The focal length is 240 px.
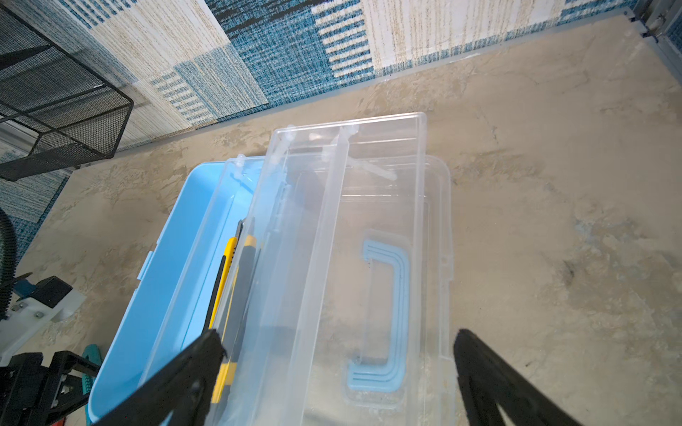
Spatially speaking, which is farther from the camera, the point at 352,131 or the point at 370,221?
the point at 370,221

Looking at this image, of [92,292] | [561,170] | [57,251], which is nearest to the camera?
[561,170]

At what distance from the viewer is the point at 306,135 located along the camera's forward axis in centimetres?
19.9

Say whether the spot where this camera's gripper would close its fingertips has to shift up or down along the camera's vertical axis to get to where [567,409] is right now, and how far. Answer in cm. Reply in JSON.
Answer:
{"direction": "down", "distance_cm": 8.7}

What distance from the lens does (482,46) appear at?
348 millimetres

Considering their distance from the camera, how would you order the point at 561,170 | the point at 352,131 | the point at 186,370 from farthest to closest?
the point at 561,170, the point at 352,131, the point at 186,370

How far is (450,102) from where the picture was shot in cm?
32.2

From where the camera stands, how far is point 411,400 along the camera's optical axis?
8.15 inches

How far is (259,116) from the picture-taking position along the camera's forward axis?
453 millimetres

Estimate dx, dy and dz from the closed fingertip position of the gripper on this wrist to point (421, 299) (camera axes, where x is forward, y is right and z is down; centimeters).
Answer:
(14.2, 8.4, 3.2)

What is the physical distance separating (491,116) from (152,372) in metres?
0.491

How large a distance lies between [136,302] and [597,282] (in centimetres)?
45.0

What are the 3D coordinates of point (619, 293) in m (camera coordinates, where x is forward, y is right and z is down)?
(0.192, 0.226, 0.062)

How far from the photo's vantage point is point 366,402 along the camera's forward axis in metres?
0.216

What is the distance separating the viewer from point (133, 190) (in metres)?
0.494

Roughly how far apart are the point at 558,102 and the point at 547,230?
152 mm

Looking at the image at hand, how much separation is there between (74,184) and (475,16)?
910mm

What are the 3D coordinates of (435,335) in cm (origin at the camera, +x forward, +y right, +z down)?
(22.1, 9.0, 10.8)

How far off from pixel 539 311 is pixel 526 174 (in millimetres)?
128

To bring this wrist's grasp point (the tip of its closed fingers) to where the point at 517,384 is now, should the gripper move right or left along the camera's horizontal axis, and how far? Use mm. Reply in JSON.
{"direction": "right", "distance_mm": 51}

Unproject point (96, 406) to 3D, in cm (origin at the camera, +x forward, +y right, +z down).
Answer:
(21.9, -21.9, 16.8)

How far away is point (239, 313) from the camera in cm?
20.0

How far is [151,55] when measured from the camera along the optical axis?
409 millimetres

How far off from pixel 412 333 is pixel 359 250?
0.095 m

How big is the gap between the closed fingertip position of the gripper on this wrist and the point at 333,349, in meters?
0.170

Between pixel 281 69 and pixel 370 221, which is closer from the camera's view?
pixel 370 221

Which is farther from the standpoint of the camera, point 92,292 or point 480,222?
point 92,292
